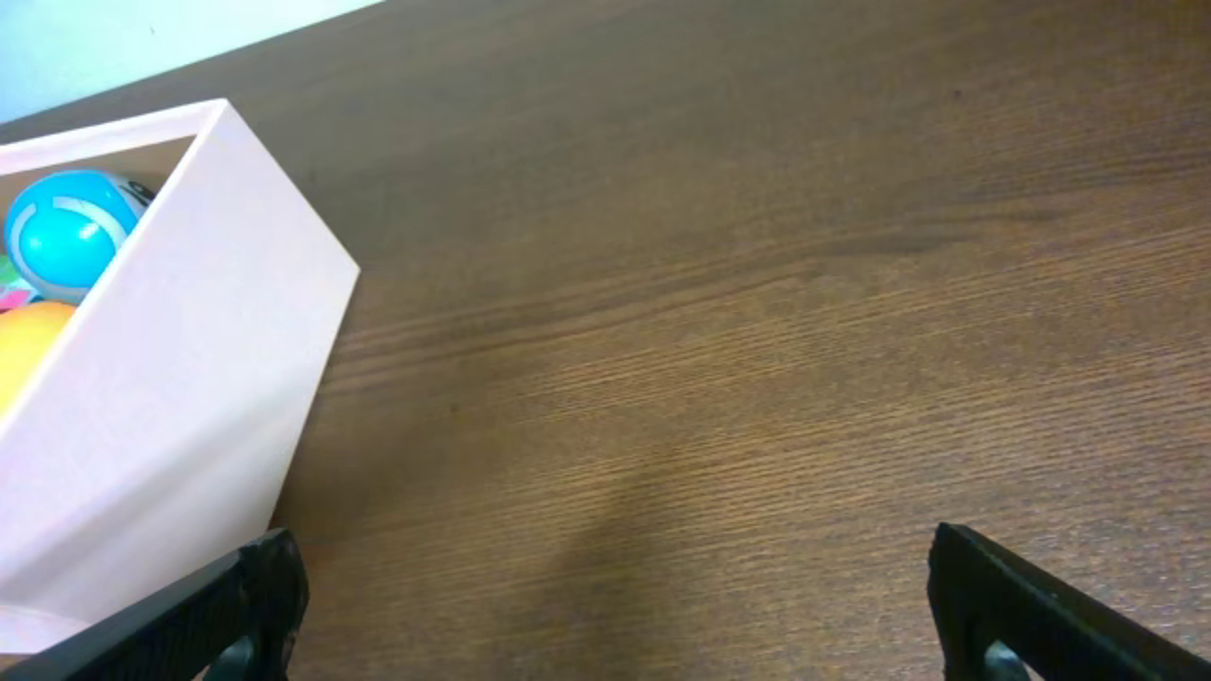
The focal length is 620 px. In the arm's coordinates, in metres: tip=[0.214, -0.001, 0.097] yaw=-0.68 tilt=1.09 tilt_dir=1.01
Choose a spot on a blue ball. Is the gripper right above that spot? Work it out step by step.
Blue ball: pixel (78, 210)
Spot straight below the gripper: (685, 677)
Offset right in the picture ≈ -0.222 m
Offset up in the picture ≈ 0.158 m
Picture right, in the arm's axes = (cos(yaw), sin(yaw)) = (cos(-0.68), sin(-0.68)) = (0.778, -0.629)
Picture up, in the arm's axes = (-sin(yaw), cos(yaw)) = (0.629, 0.778)
Move = offset right × picture right + offset up × picture up = -0.222 × (0.778, -0.629) + 0.158 × (0.629, 0.778) = (-0.073, 0.263) m
Target = tip + move = (0.214, -0.001) + (-0.073, 0.263) = (0.141, 0.262) m
Length of the move = √((-0.073)² + 0.263²) = 0.273 m
Lined up (within 0.02 m)? 0.273 ≥ 0.02, so no
